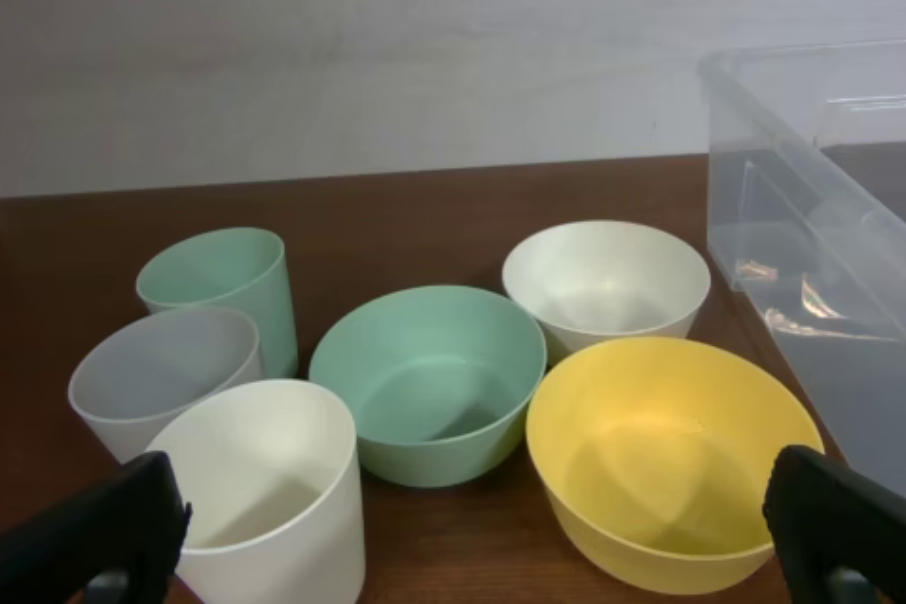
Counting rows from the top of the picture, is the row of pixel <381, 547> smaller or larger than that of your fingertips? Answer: Larger.
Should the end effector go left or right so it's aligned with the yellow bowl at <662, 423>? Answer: Right.
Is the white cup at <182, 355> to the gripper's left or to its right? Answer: Left.
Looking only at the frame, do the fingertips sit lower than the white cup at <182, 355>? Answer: Yes.
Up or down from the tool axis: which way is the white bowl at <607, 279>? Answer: Down.
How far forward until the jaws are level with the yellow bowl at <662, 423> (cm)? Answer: ~17.7 cm.
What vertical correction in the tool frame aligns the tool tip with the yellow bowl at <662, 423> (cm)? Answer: 14.0 cm down.
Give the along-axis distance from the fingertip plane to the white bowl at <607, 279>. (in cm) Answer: ~30.0 cm.
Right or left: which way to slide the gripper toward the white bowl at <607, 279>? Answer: Right.
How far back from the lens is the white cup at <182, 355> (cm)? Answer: ~29.9 cm.
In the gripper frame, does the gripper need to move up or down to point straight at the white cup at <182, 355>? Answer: Down.
